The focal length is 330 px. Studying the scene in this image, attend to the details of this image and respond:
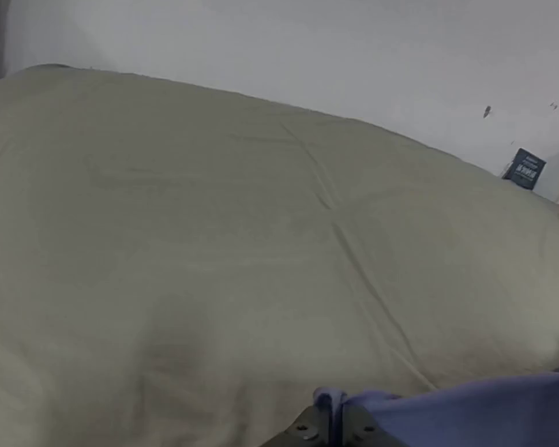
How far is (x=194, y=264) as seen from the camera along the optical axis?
0.934 feet

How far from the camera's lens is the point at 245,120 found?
0.628 m

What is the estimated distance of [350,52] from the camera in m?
0.835

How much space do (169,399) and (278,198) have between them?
0.895 feet

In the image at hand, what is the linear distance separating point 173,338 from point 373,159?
53.0 centimetres

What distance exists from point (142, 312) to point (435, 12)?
1.008 m

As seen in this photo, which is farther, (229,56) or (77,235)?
(229,56)

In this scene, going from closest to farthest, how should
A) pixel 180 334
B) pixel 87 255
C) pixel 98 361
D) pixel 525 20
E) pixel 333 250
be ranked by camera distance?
pixel 98 361, pixel 180 334, pixel 87 255, pixel 333 250, pixel 525 20

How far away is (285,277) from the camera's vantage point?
0.298 m

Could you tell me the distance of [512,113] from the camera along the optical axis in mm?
910

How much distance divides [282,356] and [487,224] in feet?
1.658

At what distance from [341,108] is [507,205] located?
539mm

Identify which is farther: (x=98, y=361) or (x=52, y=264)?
(x=52, y=264)

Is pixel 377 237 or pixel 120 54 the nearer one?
pixel 377 237

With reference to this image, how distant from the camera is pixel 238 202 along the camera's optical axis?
0.378 metres

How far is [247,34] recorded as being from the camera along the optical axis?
0.810 m

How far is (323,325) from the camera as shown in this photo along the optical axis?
10.29 inches

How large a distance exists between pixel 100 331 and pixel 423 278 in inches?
12.87

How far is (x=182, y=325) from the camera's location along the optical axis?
23.2 cm

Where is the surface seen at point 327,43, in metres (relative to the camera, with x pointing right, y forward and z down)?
(0.114, 0.822, -0.502)

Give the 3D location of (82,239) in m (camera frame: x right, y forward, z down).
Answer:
(-0.184, 0.275, 0.009)

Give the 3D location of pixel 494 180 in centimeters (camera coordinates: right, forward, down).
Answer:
(64.8, 85.3, -15.2)

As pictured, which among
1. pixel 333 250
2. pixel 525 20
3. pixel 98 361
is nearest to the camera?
pixel 98 361
